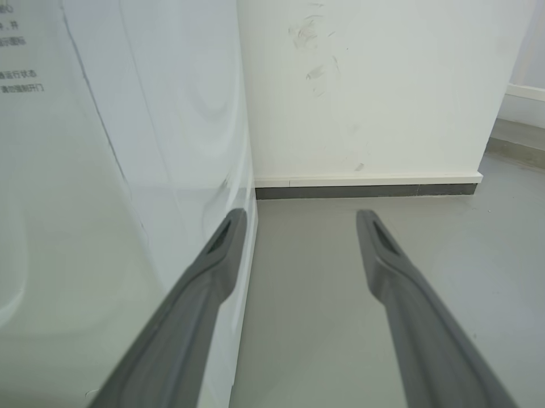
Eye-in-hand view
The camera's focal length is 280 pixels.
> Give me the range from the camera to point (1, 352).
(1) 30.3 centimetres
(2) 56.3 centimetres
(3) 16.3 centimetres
(1)
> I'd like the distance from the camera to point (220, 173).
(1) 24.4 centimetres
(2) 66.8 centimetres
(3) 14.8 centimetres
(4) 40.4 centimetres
(4)
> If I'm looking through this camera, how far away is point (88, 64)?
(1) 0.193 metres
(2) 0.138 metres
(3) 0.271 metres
(2)
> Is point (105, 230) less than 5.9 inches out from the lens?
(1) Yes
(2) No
(2)
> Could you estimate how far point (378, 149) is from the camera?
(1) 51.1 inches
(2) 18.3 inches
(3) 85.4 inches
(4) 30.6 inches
(4)
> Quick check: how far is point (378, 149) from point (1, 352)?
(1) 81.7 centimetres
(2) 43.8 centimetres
(1)
